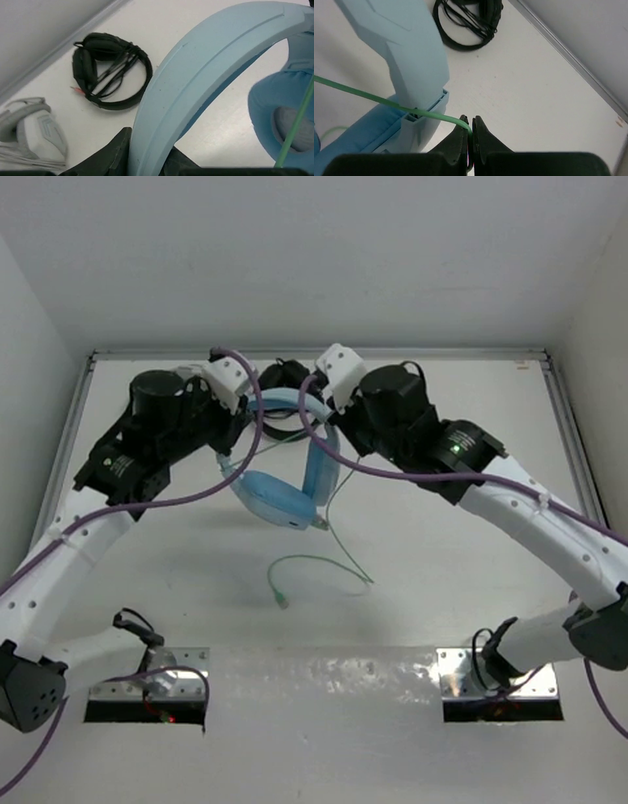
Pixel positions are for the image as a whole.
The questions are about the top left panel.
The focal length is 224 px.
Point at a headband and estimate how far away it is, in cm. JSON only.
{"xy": [196, 76], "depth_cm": 8.4}
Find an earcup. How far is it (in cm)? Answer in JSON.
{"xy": [305, 132], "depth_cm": 17.0}
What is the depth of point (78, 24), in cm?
61.4
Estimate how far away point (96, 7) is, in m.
0.62
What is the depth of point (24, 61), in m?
0.59
